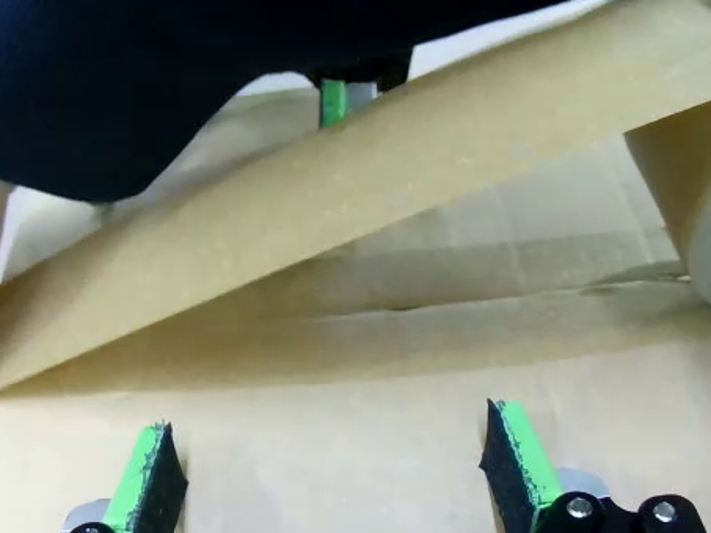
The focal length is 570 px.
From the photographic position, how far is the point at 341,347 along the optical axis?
0.579 feet

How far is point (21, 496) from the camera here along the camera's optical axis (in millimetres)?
136

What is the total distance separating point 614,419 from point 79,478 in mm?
150

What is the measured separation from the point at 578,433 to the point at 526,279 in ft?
0.202

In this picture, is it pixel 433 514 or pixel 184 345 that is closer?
pixel 433 514

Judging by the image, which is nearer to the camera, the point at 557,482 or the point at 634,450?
the point at 557,482

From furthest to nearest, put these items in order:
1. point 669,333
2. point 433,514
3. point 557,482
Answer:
point 669,333 > point 433,514 > point 557,482

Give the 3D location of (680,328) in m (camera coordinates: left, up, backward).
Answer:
(-0.102, -0.018, -0.160)

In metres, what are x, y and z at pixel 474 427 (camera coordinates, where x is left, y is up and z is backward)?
(-0.033, -0.043, -0.148)

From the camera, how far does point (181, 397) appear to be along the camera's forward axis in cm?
15.6

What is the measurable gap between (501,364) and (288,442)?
0.224ft

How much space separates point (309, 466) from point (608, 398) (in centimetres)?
8.6

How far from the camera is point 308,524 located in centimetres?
14.3

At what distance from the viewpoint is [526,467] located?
0.112m

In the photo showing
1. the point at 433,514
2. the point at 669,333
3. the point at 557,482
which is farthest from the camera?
the point at 669,333

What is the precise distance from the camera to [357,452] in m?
0.154

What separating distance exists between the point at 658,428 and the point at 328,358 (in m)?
0.100

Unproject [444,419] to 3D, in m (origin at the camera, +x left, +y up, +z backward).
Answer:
(-0.025, -0.042, -0.154)

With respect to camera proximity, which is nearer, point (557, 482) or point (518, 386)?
point (557, 482)

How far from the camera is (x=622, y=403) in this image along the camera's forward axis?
0.146m

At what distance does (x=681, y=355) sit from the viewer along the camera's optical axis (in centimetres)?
15.4

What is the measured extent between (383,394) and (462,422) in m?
0.025

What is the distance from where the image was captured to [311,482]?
0.150 metres
